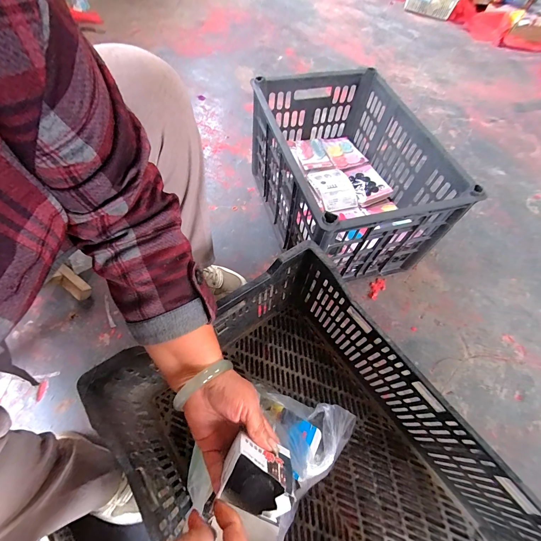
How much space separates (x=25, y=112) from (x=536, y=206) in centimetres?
123.3

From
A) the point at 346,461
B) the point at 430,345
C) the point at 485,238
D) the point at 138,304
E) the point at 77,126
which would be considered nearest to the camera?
the point at 77,126

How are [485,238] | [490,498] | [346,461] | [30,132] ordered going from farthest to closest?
[485,238] > [346,461] > [490,498] > [30,132]

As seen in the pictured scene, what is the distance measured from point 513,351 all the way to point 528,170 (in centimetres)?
71.2

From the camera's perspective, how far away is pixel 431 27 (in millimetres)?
1417

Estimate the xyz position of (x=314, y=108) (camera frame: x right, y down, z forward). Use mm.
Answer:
(118, -432, 744)

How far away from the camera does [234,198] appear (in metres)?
0.845

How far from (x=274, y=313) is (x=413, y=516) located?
0.436 meters

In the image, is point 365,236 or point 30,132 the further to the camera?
point 365,236

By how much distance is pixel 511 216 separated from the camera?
871 mm

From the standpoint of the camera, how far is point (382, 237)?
545 millimetres

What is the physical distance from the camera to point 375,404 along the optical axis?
1.846 feet

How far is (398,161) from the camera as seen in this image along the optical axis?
690mm

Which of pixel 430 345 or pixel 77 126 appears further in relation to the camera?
pixel 430 345

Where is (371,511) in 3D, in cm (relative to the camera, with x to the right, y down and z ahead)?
(17.6, 41.8, 48.2)

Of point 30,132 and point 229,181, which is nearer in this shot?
point 30,132

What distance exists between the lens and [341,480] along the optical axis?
1.641 ft

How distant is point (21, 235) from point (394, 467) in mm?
646

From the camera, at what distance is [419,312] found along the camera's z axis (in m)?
0.692

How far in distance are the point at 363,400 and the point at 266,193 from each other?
0.585 metres

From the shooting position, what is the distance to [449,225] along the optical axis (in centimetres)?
57.6

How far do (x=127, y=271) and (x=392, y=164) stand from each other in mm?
685

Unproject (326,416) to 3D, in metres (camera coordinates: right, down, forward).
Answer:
(0.080, 0.210, 0.398)
